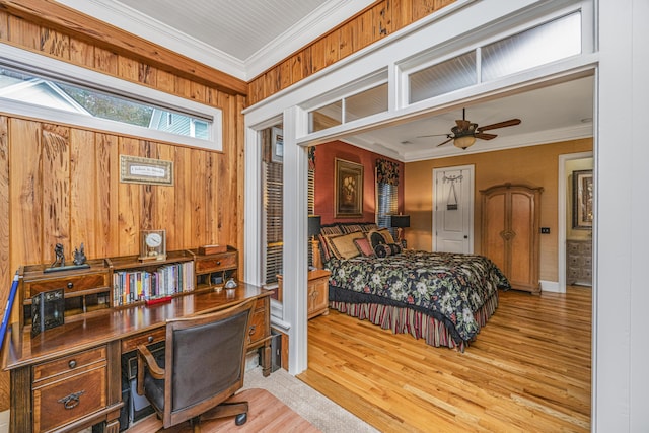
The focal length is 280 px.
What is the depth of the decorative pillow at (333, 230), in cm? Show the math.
Opposite edges: (320, 231), (344, 230)
Actual size ~ 38.3 cm
Size in the image = sqrt((344 - 320)**2 + (231 - 230)**2) = 24 px
Distance = focal length * actual size / size in the image = 280 * 38.3 / 24 = 446.8 cm
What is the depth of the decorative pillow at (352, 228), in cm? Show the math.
Opposite edges: (341, 229), (361, 228)
Actual size ~ 35.7 cm
Size in the image = sqrt((361 - 341)**2 + (229 - 228)**2) = 20 px
Distance = focal length * actual size / size in the image = 280 * 35.7 / 20 = 499.8 cm
